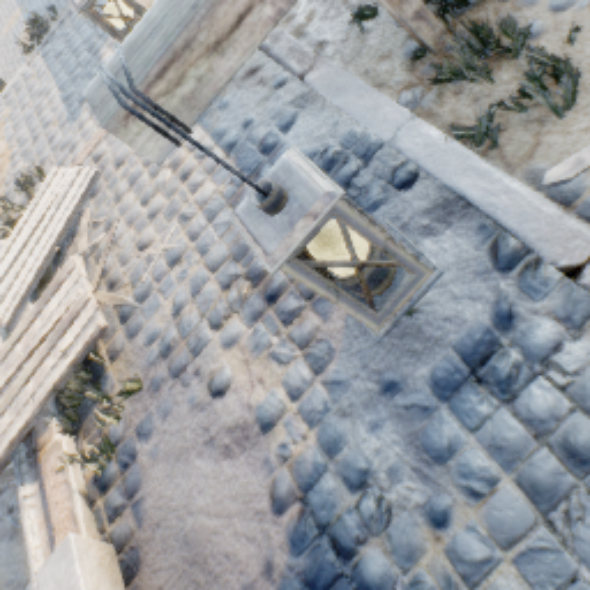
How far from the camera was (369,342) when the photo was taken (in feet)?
16.0

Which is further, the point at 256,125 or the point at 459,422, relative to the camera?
the point at 256,125

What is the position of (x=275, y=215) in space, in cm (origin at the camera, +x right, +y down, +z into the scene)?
(-6, -23, 206)

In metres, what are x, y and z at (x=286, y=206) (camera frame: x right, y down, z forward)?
(-0.03, -0.26, 2.04)

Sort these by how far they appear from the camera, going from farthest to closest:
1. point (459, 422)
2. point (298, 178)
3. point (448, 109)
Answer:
point (448, 109)
point (459, 422)
point (298, 178)

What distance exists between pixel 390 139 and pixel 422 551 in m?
2.65

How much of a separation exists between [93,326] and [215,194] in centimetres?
157

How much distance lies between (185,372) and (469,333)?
233 cm

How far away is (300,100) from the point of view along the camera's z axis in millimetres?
6301

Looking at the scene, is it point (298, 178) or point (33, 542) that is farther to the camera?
point (33, 542)

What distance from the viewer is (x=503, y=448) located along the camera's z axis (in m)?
4.13

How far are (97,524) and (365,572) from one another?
7.81 ft

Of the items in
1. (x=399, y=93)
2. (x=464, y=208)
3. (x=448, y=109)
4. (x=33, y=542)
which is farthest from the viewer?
(x=33, y=542)

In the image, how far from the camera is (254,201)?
205cm

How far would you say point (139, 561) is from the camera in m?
5.42

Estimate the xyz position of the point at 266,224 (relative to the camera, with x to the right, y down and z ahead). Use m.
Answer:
(-0.09, -0.21, 2.07)

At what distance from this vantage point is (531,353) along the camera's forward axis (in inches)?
166

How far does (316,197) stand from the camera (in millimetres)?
1981

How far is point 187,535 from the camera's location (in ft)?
17.2

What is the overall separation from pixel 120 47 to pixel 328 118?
426cm

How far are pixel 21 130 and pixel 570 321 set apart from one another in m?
8.67

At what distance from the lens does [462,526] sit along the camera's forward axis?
4123 mm

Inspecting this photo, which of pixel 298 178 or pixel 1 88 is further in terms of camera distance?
pixel 1 88
